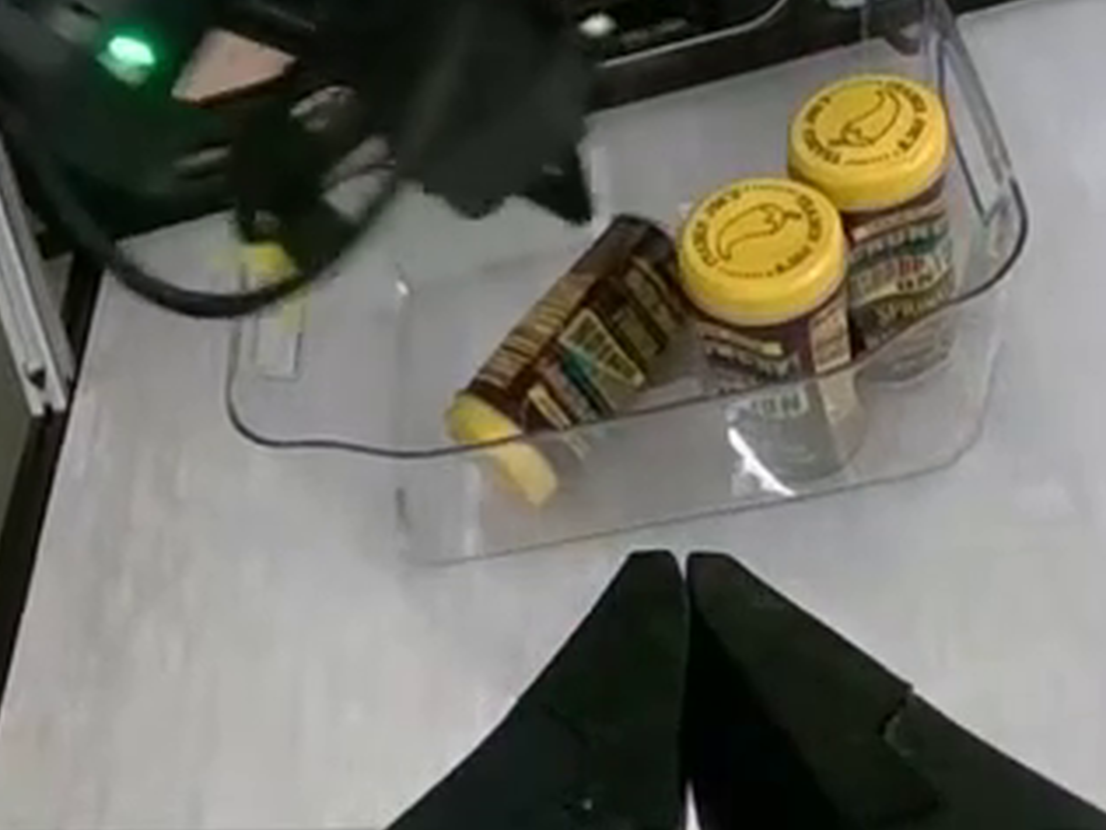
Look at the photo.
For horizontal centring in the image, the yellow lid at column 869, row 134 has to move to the left.
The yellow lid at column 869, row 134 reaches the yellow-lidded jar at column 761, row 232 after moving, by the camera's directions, 0.04 m to the left, 0.03 m down and 0.01 m back.
